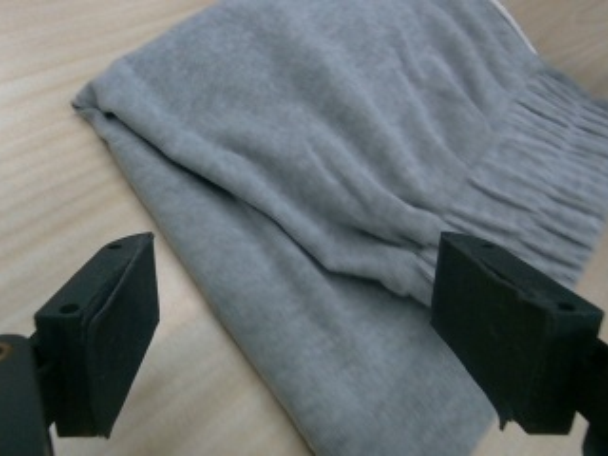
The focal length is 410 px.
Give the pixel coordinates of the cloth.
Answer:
(318,143)

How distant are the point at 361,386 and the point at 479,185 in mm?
91

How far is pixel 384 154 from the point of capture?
164mm

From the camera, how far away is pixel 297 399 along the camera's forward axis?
129 mm

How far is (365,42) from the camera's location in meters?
0.195

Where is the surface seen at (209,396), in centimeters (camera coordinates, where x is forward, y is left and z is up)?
(12.6, 2.9, -5.2)

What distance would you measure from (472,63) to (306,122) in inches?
3.67

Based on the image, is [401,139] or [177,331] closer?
[177,331]

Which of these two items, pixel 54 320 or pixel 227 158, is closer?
pixel 54 320

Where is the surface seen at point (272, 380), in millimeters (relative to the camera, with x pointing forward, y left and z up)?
(131, 10, -49)

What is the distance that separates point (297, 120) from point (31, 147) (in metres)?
0.105

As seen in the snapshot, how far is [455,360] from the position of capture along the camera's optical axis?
141 millimetres

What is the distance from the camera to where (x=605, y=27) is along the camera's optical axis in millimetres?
361

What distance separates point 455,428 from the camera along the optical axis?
137 millimetres

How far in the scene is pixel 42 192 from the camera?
0.142m

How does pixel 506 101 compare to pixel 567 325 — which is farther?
pixel 506 101

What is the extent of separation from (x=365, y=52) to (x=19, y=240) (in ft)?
0.531

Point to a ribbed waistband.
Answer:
(546, 162)

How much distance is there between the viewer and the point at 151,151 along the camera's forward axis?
15.5 cm
